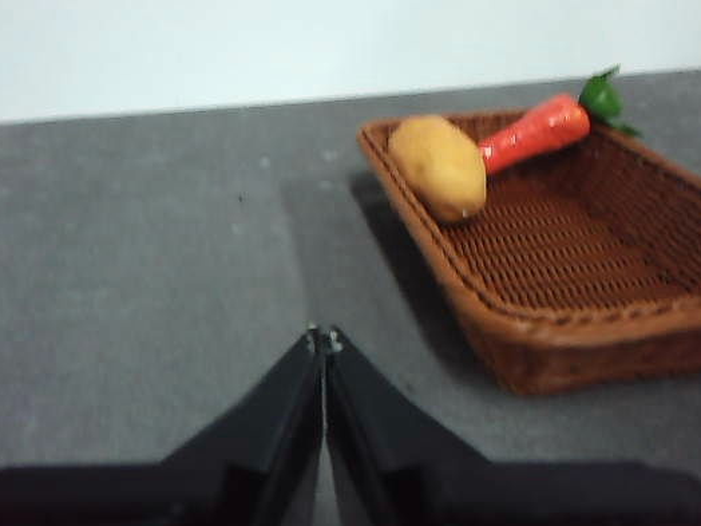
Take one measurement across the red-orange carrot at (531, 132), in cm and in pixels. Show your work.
Actual size ≈ 3.3 cm
Endpoints: (523, 116), (542, 153)
Apparent size = √((542 - 523)² + (153 - 116)²) = 42 px
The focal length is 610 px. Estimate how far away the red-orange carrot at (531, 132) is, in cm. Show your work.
Depth = focal length × actual size / apparent size = 610 × 3.3 / 42 = 47.9 cm
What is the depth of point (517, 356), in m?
0.28
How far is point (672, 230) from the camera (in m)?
0.38
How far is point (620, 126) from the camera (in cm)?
46.9
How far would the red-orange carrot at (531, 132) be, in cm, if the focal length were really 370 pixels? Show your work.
Depth = focal length × actual size / apparent size = 370 × 3.3 / 42 = 29.1 cm
